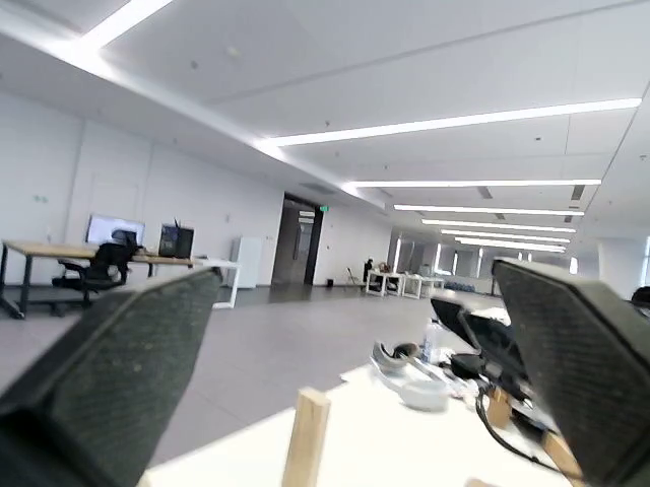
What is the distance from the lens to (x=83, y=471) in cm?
4.9

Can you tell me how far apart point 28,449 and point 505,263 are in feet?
0.342

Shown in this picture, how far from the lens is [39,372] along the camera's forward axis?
47 mm

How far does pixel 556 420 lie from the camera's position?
0.067 metres

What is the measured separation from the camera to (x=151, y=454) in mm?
63

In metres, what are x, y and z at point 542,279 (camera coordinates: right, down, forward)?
(0.046, 0.005, 0.070)

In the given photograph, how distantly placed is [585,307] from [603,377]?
0.013 m

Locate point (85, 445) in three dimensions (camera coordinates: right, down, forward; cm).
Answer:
(-4.1, 3.0, 4.9)

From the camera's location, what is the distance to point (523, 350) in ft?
0.258

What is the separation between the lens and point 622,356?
51 mm

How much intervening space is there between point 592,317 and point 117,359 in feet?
0.284

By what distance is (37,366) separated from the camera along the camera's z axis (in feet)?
0.156

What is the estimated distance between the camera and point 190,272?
76mm

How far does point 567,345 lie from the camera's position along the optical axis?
6.3cm

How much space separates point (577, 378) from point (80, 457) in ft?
0.292

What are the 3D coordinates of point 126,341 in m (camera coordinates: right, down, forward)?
(-0.039, 0.015, 0.056)
